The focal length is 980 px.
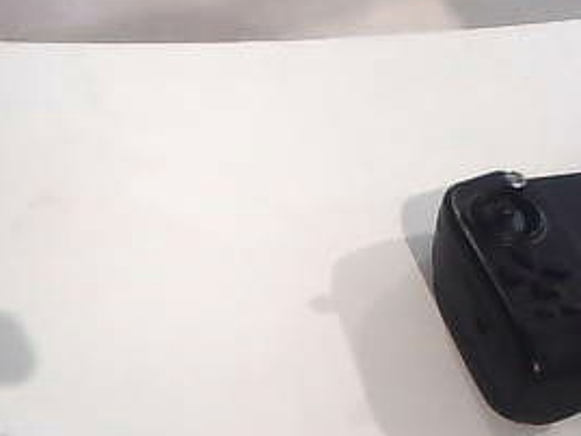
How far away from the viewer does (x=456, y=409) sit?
0.377 metres

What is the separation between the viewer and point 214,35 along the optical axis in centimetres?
190.2

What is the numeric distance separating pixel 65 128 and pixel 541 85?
0.251 meters

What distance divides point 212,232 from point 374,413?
11.5 cm

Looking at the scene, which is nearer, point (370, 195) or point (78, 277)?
point (78, 277)

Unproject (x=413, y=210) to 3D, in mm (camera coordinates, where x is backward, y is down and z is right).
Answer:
(-460, -3, 56)

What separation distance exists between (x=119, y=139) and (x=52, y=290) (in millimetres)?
105

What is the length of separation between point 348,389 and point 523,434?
65 millimetres

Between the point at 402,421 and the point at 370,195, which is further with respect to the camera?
the point at 370,195

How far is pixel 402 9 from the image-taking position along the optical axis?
201.1 centimetres

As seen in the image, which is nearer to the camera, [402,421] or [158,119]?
[402,421]

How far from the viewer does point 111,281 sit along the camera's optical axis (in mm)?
408

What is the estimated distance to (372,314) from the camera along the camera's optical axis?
1.339ft

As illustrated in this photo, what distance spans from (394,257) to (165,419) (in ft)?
0.433

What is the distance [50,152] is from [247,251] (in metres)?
0.115

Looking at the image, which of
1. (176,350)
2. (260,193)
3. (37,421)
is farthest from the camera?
(260,193)

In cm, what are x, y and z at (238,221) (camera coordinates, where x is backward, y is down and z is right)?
(-44.3, 0.1, -2.3)

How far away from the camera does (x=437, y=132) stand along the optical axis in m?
0.504

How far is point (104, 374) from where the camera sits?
0.372 m

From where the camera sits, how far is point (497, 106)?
20.69 inches

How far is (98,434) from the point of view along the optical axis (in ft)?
1.152

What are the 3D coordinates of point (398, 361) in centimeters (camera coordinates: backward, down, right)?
(-39.1, 5.7, 4.2)

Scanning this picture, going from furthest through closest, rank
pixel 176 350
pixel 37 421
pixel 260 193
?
pixel 260 193
pixel 176 350
pixel 37 421
